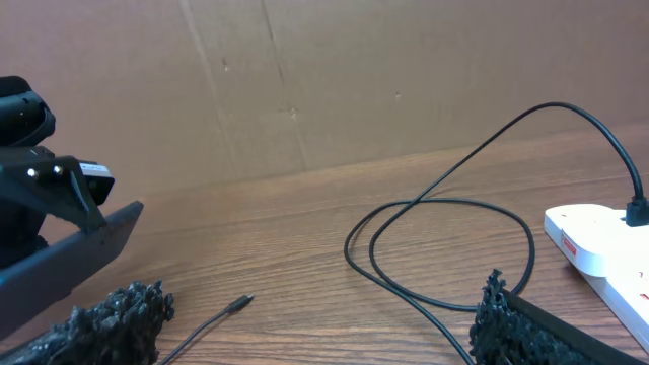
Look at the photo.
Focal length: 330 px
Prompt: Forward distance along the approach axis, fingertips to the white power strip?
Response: 14.3 cm.

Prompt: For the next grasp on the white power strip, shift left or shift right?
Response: Right.

